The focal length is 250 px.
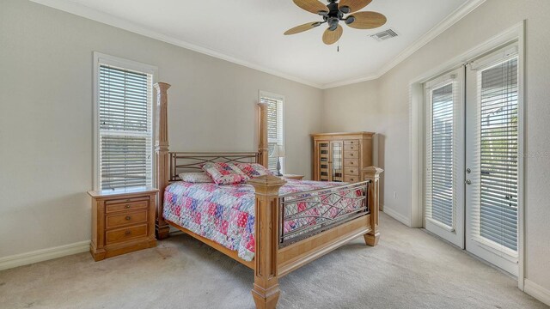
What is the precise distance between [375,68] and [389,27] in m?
1.74

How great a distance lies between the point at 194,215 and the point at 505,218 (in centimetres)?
318

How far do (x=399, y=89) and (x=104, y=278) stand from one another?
487 centimetres

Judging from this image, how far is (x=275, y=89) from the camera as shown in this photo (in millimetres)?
5074

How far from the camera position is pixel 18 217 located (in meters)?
2.55

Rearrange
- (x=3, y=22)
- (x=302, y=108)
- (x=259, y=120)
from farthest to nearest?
1. (x=302, y=108)
2. (x=259, y=120)
3. (x=3, y=22)

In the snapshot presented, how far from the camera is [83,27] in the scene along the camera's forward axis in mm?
2908

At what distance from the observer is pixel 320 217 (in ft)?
7.76

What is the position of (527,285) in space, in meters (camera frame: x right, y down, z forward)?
(2.11, 1.10, 2.06)

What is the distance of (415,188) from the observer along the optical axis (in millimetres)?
3908

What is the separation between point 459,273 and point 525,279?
1.54 feet

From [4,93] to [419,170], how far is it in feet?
17.2

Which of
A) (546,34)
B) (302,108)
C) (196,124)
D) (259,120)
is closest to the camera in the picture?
(546,34)

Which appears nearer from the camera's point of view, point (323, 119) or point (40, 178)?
point (40, 178)

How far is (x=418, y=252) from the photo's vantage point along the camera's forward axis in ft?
9.57

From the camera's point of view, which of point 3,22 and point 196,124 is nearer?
point 3,22

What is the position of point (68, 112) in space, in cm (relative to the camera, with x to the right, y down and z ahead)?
(-235, -47, 281)

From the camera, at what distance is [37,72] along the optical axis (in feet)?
8.65

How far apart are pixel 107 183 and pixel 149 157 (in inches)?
23.2

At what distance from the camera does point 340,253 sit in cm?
290

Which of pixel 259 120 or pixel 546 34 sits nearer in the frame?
pixel 546 34

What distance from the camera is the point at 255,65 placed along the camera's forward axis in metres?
4.64

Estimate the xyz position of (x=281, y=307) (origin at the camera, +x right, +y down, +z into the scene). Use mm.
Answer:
(49, 1174, 1888)
